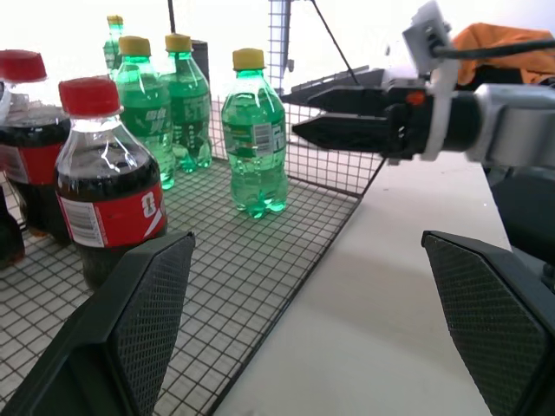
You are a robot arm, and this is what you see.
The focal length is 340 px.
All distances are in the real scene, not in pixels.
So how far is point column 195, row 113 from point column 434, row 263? About 36.5 cm, straight-line.
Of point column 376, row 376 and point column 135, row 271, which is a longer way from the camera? Point column 376, row 376 is deeper.
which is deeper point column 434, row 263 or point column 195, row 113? My answer is point column 195, row 113.
